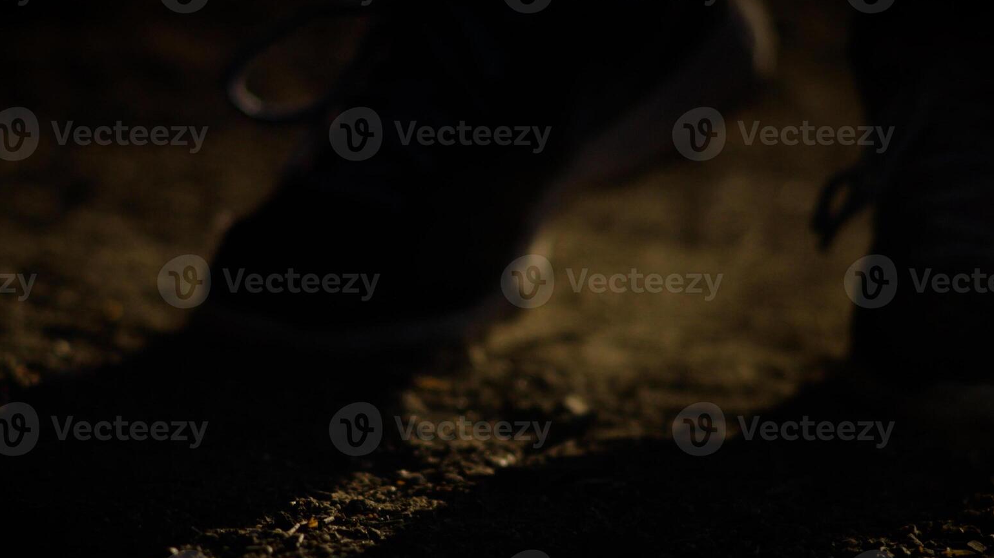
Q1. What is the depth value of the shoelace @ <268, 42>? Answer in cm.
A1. 27.0 cm

